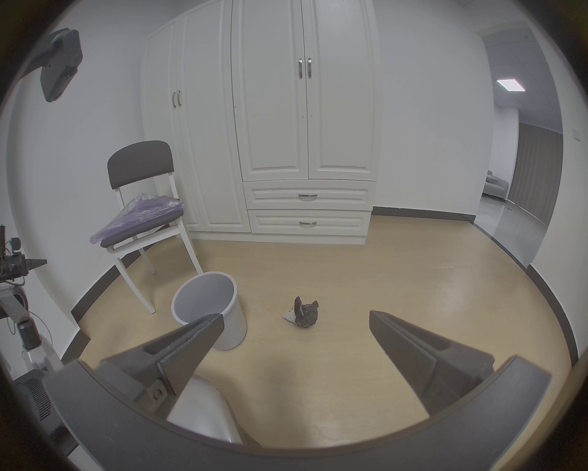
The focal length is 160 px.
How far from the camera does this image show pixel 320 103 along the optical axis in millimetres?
655

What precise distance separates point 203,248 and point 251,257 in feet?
1.433

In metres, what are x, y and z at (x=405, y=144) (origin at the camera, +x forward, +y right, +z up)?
(1.109, 0.983, 0.810)

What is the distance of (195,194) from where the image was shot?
99.7 centimetres

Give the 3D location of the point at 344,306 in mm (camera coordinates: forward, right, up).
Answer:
(658, 227, -314)

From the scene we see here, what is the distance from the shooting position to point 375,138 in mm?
706

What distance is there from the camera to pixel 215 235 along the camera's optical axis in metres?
1.169

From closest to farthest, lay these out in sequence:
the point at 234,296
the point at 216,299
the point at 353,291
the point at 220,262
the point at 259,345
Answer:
the point at 234,296, the point at 259,345, the point at 216,299, the point at 353,291, the point at 220,262

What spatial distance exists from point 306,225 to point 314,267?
0.282m

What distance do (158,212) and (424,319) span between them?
1.221 meters

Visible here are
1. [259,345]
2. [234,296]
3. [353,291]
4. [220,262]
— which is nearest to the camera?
[234,296]

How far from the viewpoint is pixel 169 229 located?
1.842 feet

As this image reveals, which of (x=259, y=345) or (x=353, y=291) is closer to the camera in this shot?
(x=259, y=345)

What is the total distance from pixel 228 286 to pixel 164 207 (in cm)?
41.5

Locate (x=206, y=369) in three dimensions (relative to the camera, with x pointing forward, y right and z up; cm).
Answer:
(42.4, -31.7, -48.1)

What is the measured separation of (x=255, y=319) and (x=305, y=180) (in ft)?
2.469

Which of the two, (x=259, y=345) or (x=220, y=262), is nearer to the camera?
(x=259, y=345)

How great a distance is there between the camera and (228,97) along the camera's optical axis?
2.170ft

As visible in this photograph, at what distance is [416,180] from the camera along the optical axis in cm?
124.9

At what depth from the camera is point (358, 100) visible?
61.7cm

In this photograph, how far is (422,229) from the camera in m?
1.215

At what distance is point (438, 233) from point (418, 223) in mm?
228

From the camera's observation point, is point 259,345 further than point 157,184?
No
